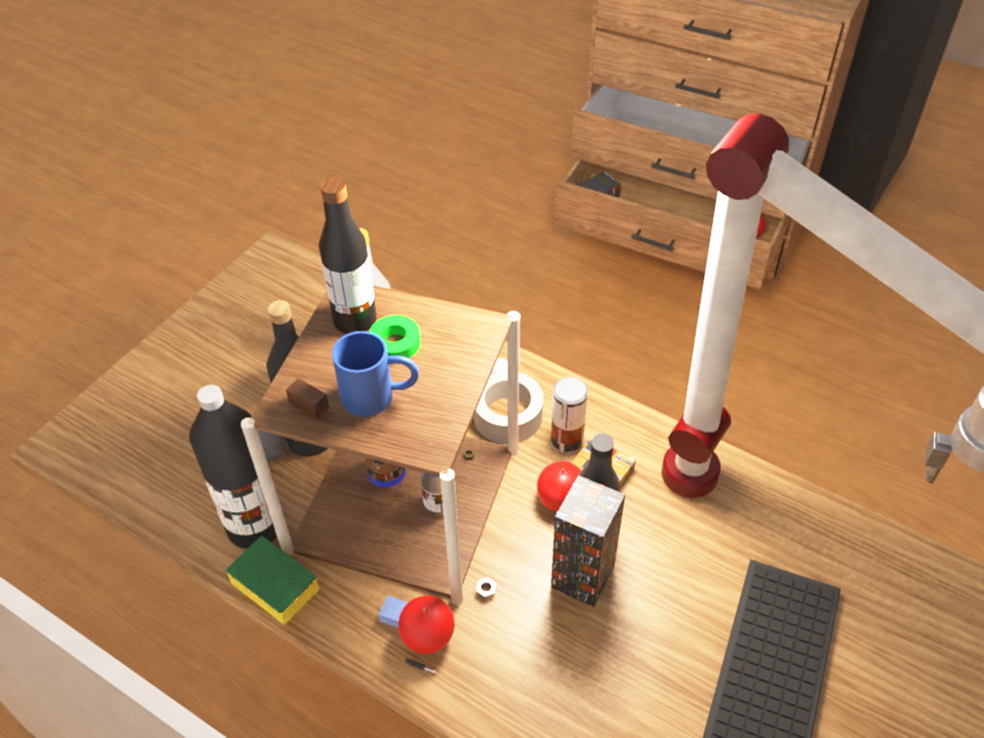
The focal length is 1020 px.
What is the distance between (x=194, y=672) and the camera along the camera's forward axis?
207.6 cm

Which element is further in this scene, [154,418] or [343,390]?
[154,418]

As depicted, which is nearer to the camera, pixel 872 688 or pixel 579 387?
pixel 872 688

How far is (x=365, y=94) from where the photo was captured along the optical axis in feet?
11.098

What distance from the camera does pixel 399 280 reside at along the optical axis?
2810mm

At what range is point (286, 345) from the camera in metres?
1.463

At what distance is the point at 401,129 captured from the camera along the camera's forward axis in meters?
3.257

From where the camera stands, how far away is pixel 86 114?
332.9 cm

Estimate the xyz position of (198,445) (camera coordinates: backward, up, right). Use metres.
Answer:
(-1.347, -0.101, -0.387)

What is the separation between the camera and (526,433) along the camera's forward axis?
5.359 ft

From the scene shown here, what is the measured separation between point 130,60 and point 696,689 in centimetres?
304.1

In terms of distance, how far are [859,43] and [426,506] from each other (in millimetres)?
1778

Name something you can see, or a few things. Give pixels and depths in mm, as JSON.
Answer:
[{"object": "bottle", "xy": [230, 469], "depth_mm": 1368}, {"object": "nut", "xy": [486, 594], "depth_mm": 1453}]

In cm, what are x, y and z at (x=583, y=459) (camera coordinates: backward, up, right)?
(-158.6, -14.1, 14.2)

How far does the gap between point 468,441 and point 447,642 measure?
1.170ft

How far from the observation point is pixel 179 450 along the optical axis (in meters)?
1.642

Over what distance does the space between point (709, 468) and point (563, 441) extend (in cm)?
22.7

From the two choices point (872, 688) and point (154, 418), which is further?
point (154, 418)
